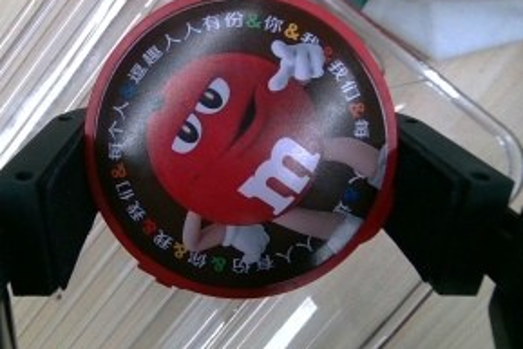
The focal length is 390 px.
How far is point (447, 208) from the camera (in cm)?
6.6
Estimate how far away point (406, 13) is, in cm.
14.4
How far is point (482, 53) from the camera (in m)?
0.158
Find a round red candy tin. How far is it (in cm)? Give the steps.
Location: (241, 138)
Endpoints: (85, 142), (395, 142)
Apparent size = 395 - 85 = 310 px
Actual size ≈ 5.9 cm
Depth = focal length * actual size / apparent size = 390 * 5.9 / 310 = 7.4 cm
